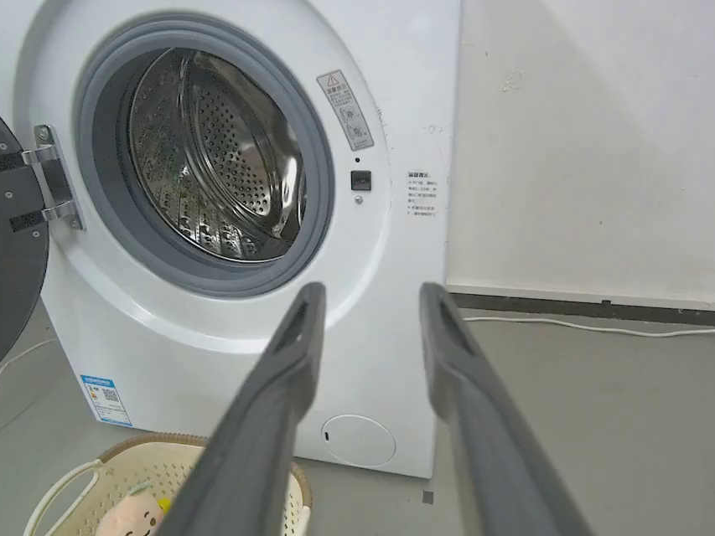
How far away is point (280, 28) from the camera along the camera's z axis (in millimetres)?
399

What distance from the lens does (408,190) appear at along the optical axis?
0.421 meters

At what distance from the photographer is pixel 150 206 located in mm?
618

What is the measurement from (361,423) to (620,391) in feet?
1.791

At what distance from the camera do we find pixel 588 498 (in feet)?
1.961

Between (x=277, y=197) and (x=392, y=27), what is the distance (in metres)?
0.567

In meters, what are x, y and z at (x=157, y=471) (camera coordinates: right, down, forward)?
(-0.279, 0.283, 0.567)

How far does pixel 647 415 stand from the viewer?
731 mm

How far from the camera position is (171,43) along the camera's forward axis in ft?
1.411

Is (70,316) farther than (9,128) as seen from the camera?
Yes

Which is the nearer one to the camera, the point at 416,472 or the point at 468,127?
the point at 416,472

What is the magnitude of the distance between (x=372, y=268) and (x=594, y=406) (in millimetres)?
577

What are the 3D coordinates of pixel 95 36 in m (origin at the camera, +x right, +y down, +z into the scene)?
(-0.287, -0.255, 0.447)

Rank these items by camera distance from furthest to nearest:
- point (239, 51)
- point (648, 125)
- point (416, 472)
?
point (648, 125) → point (416, 472) → point (239, 51)

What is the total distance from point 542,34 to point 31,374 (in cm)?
130.6

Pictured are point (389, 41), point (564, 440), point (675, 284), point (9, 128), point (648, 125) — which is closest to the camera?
point (389, 41)

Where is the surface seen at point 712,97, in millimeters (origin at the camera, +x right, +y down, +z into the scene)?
(677, -326, 753)

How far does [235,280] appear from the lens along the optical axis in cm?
54.8

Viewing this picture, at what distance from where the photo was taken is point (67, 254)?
580 mm

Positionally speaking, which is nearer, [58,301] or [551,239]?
[58,301]

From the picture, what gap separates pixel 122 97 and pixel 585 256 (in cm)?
94.5

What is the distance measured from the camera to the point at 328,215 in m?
0.479

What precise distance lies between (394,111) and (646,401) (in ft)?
2.459
